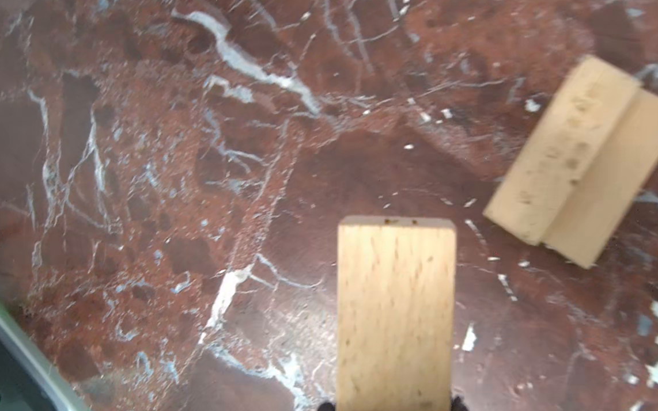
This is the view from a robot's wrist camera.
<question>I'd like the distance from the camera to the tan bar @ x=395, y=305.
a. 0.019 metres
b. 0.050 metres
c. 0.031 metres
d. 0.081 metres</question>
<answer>d</answer>
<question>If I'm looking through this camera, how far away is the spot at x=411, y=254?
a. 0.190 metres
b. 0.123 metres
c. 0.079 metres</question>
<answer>c</answer>
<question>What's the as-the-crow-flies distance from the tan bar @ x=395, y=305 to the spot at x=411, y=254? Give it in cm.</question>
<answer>1.1 centimetres.</answer>
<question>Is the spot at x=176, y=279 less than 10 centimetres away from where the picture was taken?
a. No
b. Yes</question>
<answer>a</answer>
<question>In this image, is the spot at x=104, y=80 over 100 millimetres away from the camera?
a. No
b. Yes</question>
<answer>b</answer>
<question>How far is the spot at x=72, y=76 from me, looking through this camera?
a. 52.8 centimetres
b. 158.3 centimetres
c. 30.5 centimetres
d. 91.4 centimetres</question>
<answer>c</answer>
